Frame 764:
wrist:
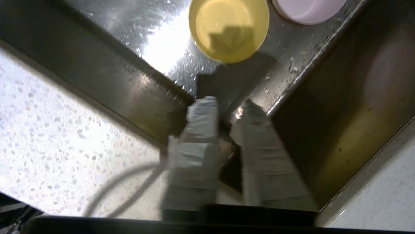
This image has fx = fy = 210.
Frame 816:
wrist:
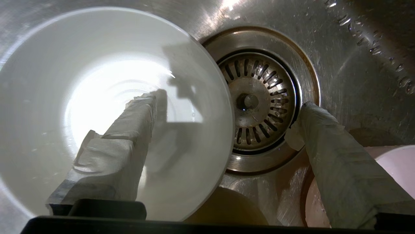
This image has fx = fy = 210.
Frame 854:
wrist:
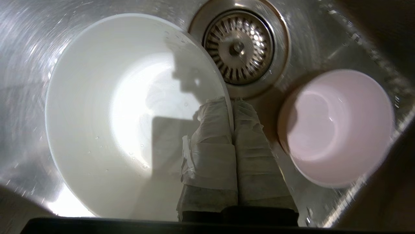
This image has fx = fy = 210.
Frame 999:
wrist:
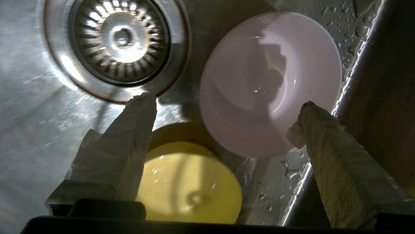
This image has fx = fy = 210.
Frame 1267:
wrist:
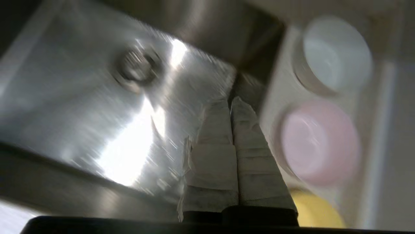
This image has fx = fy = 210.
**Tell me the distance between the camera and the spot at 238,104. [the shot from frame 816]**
The depth is 8.2 inches.

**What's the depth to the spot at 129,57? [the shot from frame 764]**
13.7 inches or so.

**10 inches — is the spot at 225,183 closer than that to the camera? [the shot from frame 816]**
Yes.

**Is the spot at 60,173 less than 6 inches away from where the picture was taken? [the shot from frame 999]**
No.

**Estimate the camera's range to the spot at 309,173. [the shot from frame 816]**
Roughly 8.2 inches from the viewpoint.

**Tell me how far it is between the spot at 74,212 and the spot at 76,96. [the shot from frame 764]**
roughly 3.8 inches

